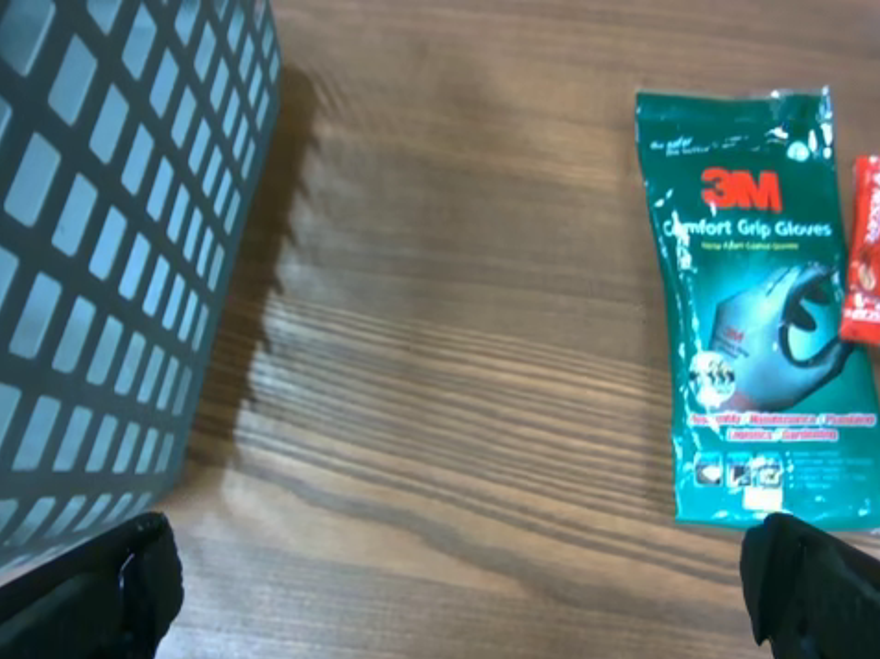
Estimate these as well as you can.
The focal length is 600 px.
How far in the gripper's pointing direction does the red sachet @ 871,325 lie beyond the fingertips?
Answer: 25.9 centimeters
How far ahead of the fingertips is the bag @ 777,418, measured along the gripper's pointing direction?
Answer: 22.6 centimeters
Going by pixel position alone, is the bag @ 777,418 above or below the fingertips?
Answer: above
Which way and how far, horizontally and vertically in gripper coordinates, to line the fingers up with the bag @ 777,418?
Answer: right by 18.2 centimeters / down by 12.9 centimeters
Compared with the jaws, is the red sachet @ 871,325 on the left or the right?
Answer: right
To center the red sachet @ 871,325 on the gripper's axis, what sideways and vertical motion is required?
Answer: right by 24.5 centimeters / down by 8.4 centimeters
